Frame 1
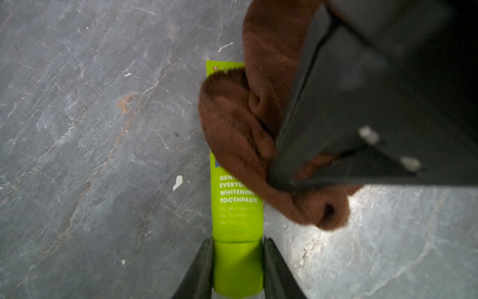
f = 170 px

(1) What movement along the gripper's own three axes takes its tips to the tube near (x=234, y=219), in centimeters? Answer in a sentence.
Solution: My fingers reach the tube near (x=234, y=219) once I move 0.2 centimetres to the left, 1.8 centimetres up and 0.1 centimetres forward.
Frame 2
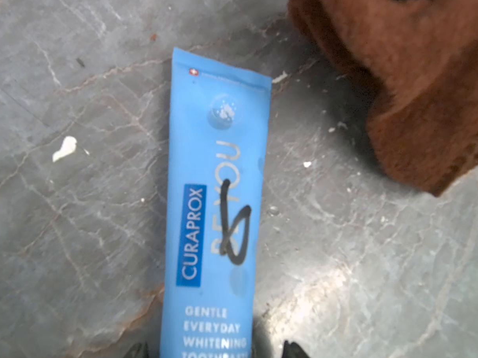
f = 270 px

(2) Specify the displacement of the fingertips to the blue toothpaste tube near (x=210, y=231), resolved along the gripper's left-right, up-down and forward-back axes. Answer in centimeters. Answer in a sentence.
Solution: Expressed in the hand's own frame, the displacement to the blue toothpaste tube near (x=210, y=231) is 0.1 centimetres to the left, 4.0 centimetres up and 1.3 centimetres forward.
